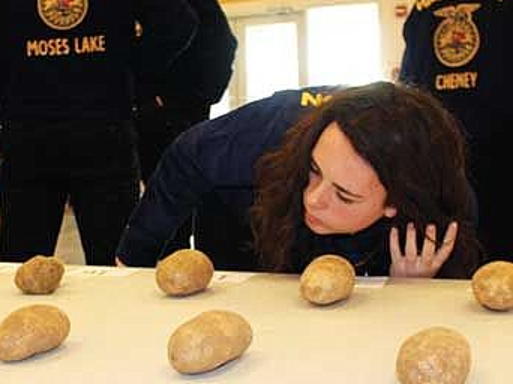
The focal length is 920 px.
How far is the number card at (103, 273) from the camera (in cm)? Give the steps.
Edges: (68, 268), (139, 270)
Physical span ≈ 11.2 cm
Apparent span = √((139 − 68)² + (270 − 268)²) = 71 px
Depth = focal length × physical span ÷ apparent span = 920 × 11.2 ÷ 71 = 145.1 cm
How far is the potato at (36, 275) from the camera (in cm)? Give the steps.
Edges: (14, 275), (64, 275)
Physical span ≈ 7.0 cm
Apparent span = 64 − 14 = 50 px
Depth = focal length × physical span ÷ apparent span = 920 × 7.0 ÷ 50 = 128.8 cm
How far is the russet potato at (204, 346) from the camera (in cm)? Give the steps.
Edges: (169, 362), (249, 322)
Physical span ≈ 8.2 cm
Apparent span = √((249 − 169)² + (362 − 322)²) = 89 px
Depth = focal length × physical span ÷ apparent span = 920 × 8.2 ÷ 89 = 84.8 cm
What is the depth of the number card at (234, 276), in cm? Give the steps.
Edges: (213, 275), (255, 276)
Physical span ≈ 6.2 cm
Apparent span = √((255 − 213)² + (276 − 275)²) = 42 px
Depth = focal length × physical span ÷ apparent span = 920 × 6.2 ÷ 42 = 135.8 cm
